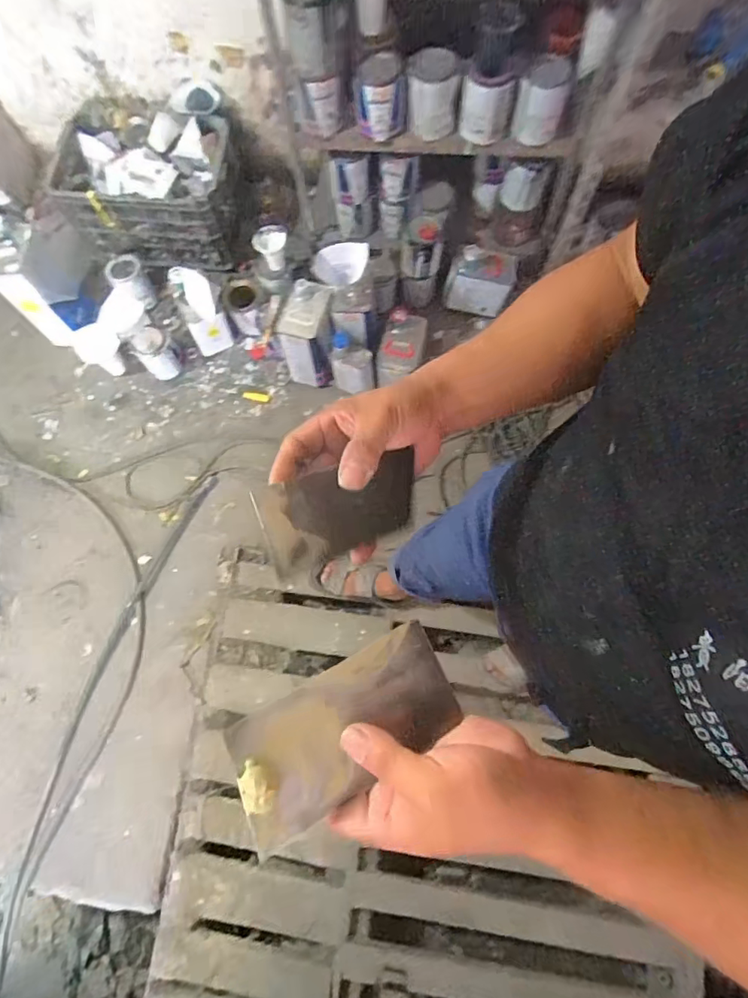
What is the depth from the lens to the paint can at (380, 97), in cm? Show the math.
Edges: (380, 51), (380, 143)
Real size across the view ≈ 21.1 cm
Size in the image = 143 - 51 = 92 px
Focal length ≈ 520 px
Depth = focal length * real size / size in the image = 520 * 21.1 / 92 = 119.3 cm
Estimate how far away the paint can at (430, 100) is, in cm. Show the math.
Edges: (434, 47), (434, 141)
Real size across the view ≈ 22.0 cm
Size in the image = 141 - 47 = 94 px
Depth = focal length * real size / size in the image = 520 * 22.0 / 94 = 121.7 cm
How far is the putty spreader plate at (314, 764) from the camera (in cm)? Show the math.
Edges: (239, 798), (440, 664)
Real size across the view ≈ 13.9 cm
Size in the image = sqrt((440 - 239)^2 + (798 - 664)^2) = 242 px
Depth = focal length * real size / size in the image = 520 * 13.9 / 242 = 29.9 cm
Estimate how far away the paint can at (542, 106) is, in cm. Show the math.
Edges: (553, 54), (530, 146)
Real size across the view ≈ 21.9 cm
Size in the image = sqrt((553 - 530)^2 + (146 - 54)^2) = 95 px
Depth = focal length * real size / size in the image = 520 * 21.9 / 95 = 119.9 cm
